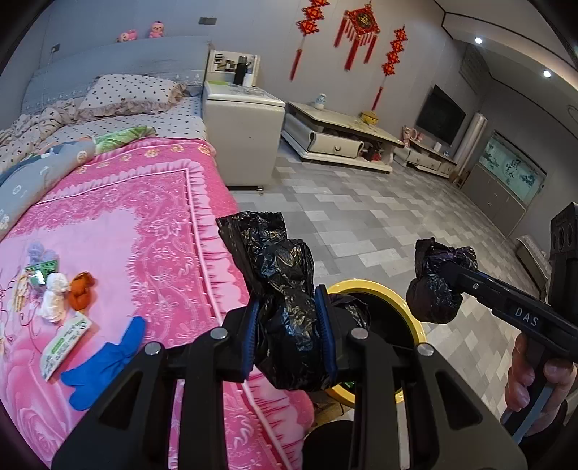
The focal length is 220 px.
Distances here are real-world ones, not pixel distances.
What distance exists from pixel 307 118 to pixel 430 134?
289.2 centimetres

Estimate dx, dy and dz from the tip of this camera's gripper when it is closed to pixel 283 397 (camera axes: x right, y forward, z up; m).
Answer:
(-0.009, 0.083, -0.159)

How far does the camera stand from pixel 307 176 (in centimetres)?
181.8

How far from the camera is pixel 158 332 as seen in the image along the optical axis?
0.746ft

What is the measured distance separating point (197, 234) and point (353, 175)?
2.003 metres

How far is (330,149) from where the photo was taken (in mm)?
1984

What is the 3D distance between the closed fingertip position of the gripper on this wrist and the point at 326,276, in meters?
0.964

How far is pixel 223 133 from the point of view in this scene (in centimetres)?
108.2

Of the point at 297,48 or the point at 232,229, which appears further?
the point at 297,48

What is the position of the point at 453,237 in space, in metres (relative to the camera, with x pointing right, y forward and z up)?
(1.677, 1.841, -0.030)

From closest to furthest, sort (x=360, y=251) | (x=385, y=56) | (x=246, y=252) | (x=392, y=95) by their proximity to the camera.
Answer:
(x=246, y=252) → (x=360, y=251) → (x=385, y=56) → (x=392, y=95)

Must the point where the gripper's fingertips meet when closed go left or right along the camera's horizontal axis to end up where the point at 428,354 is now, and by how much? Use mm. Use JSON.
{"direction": "right", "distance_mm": 50}

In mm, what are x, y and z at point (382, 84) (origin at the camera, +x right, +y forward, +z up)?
(1234, 2279, 2008)

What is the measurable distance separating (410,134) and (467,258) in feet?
12.376

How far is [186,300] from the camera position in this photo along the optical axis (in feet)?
0.904

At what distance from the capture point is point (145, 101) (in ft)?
3.292

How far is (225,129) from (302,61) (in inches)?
61.36

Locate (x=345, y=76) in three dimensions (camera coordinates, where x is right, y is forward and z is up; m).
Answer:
(0.650, 2.088, 1.877)

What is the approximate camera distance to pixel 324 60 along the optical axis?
6.168ft

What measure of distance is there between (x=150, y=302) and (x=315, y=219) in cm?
120.7

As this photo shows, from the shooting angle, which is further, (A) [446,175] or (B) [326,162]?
(A) [446,175]

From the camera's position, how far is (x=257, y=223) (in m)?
0.136

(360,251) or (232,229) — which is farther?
(360,251)

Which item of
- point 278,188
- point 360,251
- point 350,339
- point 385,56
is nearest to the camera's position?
point 350,339

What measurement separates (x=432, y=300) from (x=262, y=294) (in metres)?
0.139

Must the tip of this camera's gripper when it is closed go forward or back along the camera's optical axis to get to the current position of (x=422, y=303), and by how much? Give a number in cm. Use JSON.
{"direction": "forward", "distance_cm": 3.2}

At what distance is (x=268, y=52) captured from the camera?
5.444 ft
